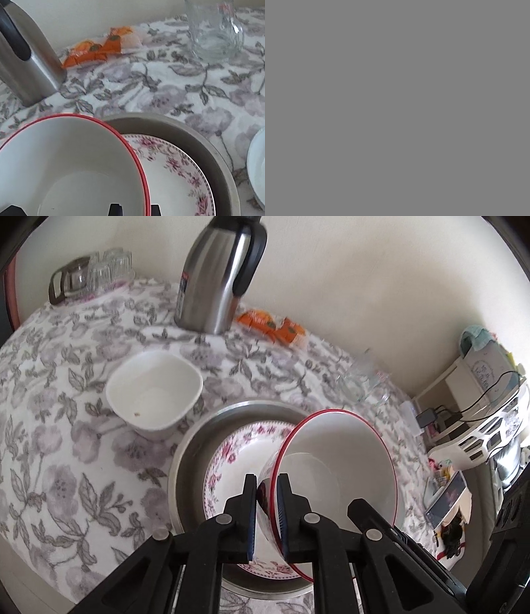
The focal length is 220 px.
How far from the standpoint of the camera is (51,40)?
580 millimetres

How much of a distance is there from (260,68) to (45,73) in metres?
0.39

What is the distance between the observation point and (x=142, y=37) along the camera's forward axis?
449 millimetres

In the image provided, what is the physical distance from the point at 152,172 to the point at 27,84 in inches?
12.32

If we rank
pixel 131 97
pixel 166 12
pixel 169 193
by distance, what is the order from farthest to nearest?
pixel 166 12, pixel 131 97, pixel 169 193

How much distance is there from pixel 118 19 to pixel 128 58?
19.2 centimetres

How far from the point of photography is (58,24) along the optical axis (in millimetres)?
550

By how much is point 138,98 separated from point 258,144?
0.666 ft

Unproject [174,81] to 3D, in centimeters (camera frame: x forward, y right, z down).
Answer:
(35.4, 6.8, -4.3)

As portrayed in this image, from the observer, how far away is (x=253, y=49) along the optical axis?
355mm

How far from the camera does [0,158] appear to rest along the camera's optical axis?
131 millimetres

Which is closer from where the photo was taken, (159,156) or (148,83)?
(159,156)

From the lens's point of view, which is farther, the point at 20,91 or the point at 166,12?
the point at 166,12

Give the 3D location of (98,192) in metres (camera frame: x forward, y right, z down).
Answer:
(0.157, -0.026, 0.063)

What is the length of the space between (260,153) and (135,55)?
11.79 inches

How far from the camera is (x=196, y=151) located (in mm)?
203

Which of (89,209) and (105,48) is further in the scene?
(105,48)

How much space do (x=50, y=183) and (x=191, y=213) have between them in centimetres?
13.0

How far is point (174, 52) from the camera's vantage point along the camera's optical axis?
40.0 centimetres

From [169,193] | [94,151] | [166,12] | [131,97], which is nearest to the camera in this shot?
[94,151]

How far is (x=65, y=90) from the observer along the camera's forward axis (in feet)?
1.37

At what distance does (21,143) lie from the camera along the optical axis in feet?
0.46

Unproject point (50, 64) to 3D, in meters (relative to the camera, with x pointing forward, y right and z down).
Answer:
(0.421, -0.164, -0.094)
